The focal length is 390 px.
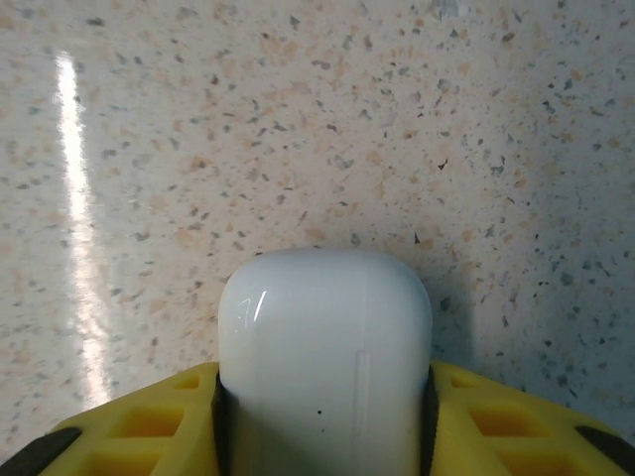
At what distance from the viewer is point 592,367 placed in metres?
0.11

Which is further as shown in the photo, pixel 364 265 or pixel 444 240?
pixel 444 240

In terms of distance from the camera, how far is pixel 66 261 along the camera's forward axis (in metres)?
0.11

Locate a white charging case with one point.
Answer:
(324, 338)

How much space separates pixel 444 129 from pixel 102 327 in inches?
4.30

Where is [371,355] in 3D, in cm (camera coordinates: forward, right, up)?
(7.4, 1.0, -2.2)

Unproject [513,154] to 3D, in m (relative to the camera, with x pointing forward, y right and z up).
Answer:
(0.107, 0.054, 0.024)

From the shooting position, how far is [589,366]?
10.9cm

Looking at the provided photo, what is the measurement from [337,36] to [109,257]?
8.7 centimetres

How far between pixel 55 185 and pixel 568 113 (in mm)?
143

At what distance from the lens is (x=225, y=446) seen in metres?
0.08

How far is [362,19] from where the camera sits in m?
0.10

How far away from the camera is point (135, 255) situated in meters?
0.11

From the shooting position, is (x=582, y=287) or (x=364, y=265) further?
(x=582, y=287)

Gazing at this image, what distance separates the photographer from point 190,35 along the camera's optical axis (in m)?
0.10

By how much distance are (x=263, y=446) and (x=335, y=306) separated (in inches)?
1.23

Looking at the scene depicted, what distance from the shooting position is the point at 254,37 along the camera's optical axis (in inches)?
4.12
